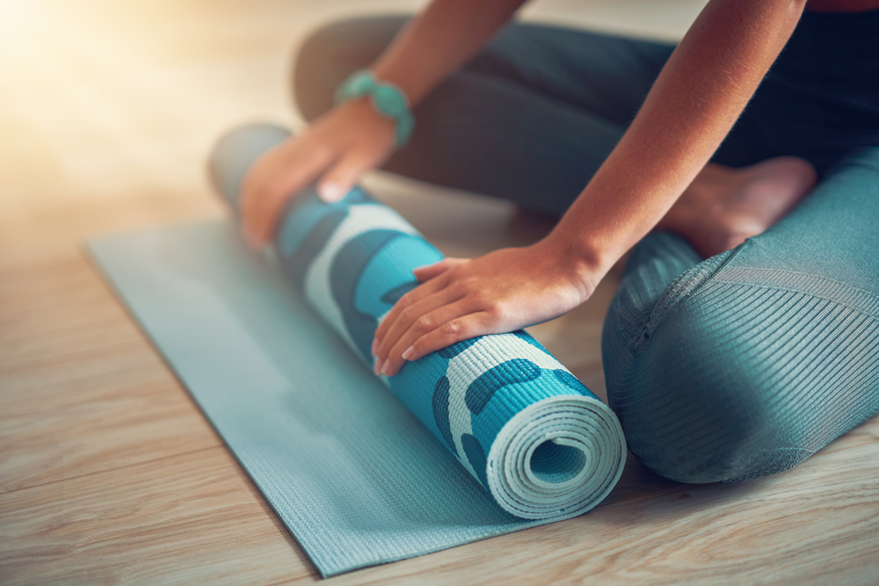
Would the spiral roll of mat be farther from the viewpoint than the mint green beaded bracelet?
No
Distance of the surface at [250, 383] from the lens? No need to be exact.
About 1.07 m
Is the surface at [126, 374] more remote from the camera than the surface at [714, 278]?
Yes
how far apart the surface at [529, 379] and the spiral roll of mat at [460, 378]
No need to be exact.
About 0.06 m
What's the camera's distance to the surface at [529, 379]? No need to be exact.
About 0.89 m
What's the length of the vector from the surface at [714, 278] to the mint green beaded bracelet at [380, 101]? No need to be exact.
About 0.49 m
